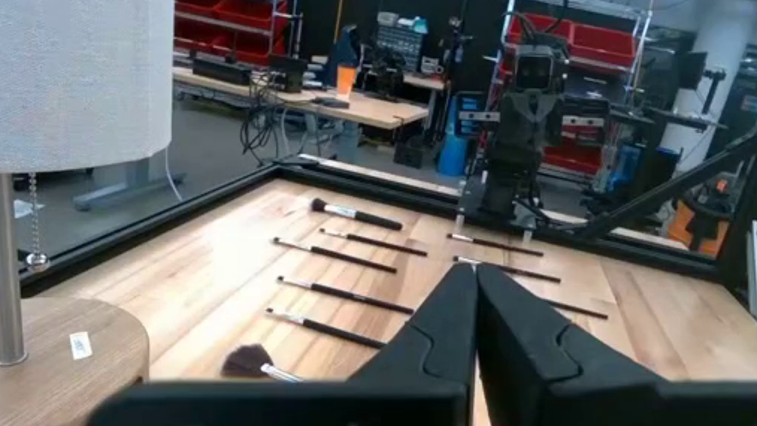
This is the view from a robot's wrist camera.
(1) distance from camera to the thin dark brush handle near (347,335) (mm)?
Solution: 415 mm
(2) How far does the thin dark brush handle near (347,335) sit to either side of the jaws (mm)?
Solution: 84 mm left
(3) To point directly at the thin dark brush handle near (347,335), which way does the arm need to shift in the wrist camera view, upward or downward?
Solution: down
